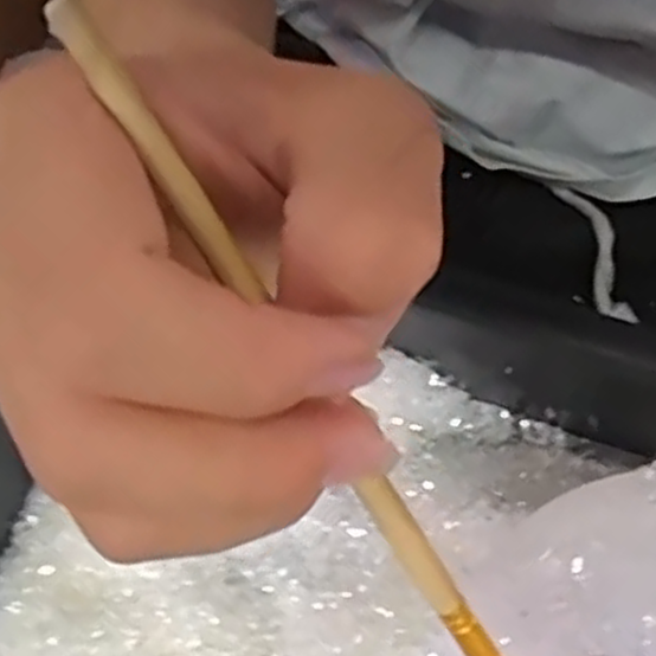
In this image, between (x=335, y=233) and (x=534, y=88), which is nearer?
(x=335, y=233)

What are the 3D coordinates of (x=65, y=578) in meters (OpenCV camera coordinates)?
(-0.087, 0.083, 0.296)

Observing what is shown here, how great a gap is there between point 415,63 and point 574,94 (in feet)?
0.26

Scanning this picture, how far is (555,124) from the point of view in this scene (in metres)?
0.46

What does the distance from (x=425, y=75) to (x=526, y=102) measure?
0.05 metres

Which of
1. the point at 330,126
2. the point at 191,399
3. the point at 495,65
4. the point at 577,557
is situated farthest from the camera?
the point at 495,65

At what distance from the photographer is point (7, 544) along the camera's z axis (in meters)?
0.29

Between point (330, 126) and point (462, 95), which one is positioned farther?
point (462, 95)

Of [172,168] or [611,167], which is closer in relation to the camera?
[172,168]

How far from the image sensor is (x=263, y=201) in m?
0.16

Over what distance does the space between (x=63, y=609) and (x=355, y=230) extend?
21.3cm

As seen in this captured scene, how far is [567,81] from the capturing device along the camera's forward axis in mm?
449

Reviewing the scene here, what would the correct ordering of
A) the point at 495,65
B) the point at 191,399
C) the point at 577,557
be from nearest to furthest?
the point at 191,399 → the point at 577,557 → the point at 495,65

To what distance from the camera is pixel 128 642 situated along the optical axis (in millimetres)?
298

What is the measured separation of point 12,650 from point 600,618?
184 millimetres

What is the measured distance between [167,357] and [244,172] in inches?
1.79

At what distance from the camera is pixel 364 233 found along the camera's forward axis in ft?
0.43

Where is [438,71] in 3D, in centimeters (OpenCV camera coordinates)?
(5.3, -12.3, 44.1)

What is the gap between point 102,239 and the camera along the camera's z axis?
0.389ft

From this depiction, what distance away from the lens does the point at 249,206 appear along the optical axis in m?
0.15

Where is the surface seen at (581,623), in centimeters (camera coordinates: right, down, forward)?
(5.8, 6.8, 21.1)

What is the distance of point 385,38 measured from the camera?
1.465 feet

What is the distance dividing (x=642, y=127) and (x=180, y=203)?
0.38 meters
